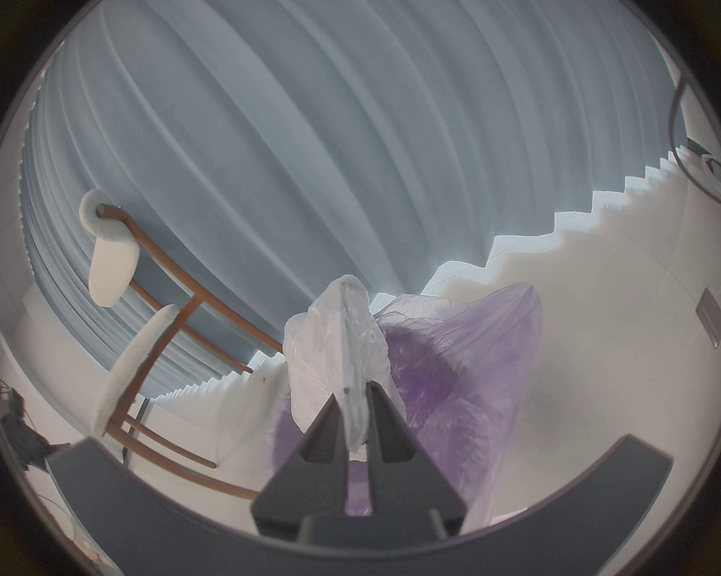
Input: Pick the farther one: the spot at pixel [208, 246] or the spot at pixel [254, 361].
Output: The spot at pixel [254, 361].
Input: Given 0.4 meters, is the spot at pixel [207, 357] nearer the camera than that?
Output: No.
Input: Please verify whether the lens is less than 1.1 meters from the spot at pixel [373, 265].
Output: Yes.
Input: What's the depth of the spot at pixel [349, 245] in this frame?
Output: Approximately 0.487 meters.
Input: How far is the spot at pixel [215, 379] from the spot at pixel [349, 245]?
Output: Approximately 1.084 meters.
